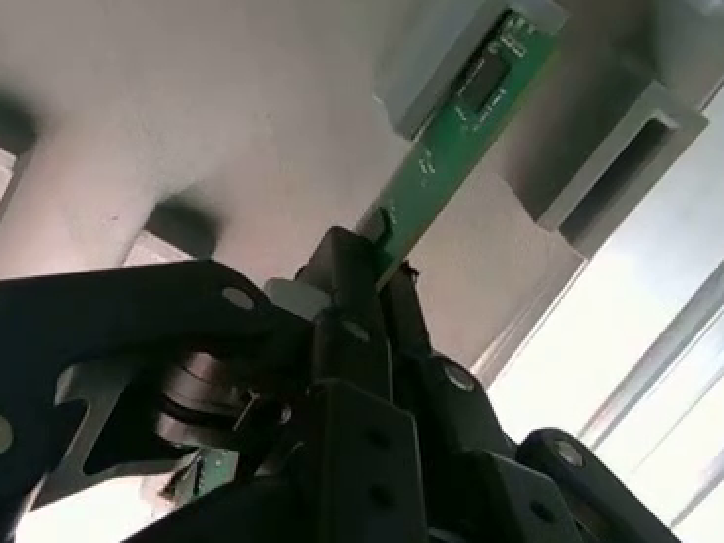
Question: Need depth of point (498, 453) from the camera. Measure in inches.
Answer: About 4.5 inches

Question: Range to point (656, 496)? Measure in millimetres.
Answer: About 234 millimetres

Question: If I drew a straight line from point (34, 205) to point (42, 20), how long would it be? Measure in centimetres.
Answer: About 4.2 centimetres

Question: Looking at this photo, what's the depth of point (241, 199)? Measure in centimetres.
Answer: About 18.1 centimetres

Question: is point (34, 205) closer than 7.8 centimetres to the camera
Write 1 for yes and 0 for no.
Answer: 0

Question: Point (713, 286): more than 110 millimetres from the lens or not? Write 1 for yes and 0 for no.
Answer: 1

